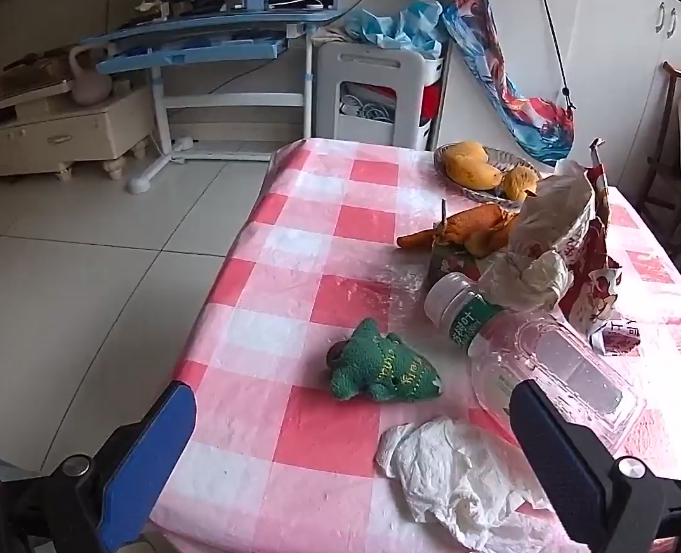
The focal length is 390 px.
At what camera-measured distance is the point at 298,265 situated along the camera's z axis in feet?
1.081

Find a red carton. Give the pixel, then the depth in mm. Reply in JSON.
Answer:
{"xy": [589, 260], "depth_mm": 204}

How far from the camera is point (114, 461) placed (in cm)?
6.8

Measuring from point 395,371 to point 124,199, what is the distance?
1.329 metres

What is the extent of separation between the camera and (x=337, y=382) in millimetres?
223

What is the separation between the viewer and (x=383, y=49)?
1.039m

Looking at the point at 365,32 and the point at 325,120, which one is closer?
the point at 365,32

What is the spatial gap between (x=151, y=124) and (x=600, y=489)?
1708 mm

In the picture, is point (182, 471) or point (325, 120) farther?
point (325, 120)

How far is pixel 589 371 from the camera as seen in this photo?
0.601ft

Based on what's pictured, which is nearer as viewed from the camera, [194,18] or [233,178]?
[194,18]

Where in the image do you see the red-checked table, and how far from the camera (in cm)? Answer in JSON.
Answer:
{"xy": [303, 255], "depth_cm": 34.0}

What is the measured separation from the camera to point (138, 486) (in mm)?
71

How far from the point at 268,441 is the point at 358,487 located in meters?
0.058

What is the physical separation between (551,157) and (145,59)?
1.339m

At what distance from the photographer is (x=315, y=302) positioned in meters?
0.299

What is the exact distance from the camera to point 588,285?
0.658ft

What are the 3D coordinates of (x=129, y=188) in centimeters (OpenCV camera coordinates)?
(-78.7, -32.7, 128.0)

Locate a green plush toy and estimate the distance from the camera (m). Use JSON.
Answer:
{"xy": [385, 364], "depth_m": 0.228}

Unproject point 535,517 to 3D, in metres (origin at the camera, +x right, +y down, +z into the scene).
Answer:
(0.110, 0.138, 0.172)

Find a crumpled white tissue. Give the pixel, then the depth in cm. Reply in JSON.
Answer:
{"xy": [455, 484], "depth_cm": 19.1}

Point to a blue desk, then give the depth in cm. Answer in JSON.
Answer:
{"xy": [220, 33], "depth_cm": 92.4}

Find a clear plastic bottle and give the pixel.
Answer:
(537, 364)
